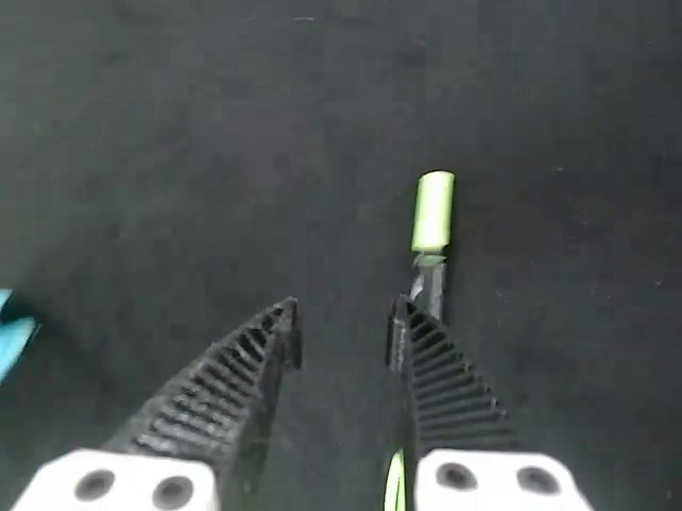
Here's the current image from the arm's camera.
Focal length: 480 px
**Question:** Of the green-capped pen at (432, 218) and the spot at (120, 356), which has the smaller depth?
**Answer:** The green-capped pen at (432, 218).

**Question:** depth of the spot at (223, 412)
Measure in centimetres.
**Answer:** Roughly 9.1 cm.

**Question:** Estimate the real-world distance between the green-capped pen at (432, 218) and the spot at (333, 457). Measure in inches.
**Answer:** Roughly 3.9 in.

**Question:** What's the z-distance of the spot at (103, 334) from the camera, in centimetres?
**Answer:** Roughly 20.1 cm.

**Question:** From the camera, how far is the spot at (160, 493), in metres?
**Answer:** Roughly 0.073 m.

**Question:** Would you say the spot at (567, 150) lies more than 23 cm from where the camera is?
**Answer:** No.

